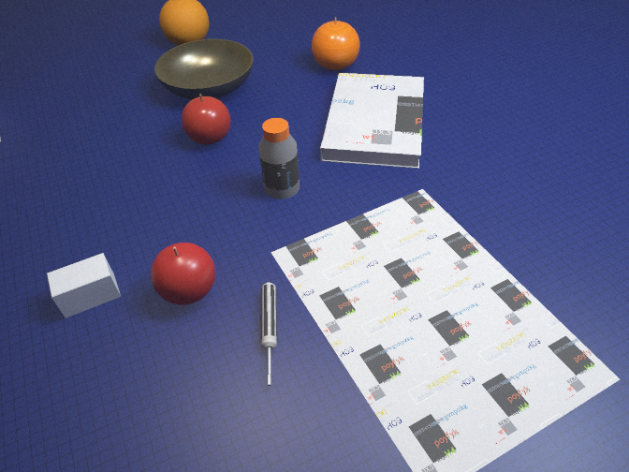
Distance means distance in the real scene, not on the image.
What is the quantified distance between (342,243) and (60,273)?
29.9cm

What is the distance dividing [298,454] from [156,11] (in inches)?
36.09

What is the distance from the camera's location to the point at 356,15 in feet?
3.250

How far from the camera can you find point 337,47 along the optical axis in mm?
803

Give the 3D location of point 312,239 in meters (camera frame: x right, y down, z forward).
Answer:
(-0.003, 0.004, 0.602)

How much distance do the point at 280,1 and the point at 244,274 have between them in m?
0.700

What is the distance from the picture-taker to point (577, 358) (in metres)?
0.488

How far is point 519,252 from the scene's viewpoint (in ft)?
1.896

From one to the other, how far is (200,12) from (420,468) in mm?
785

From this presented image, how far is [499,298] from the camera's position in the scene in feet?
1.761

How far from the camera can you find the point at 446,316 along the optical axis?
52.4cm

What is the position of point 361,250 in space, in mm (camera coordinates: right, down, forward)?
(53, 16, 587)

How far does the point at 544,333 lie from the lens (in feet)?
1.662

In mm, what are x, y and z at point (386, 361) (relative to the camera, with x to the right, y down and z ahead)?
(67, 118, 492)

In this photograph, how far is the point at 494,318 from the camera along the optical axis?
1.706 ft

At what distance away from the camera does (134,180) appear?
26.95 inches

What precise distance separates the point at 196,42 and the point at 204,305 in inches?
19.89

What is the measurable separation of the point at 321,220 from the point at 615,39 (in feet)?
2.150

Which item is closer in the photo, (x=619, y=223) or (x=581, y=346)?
(x=581, y=346)
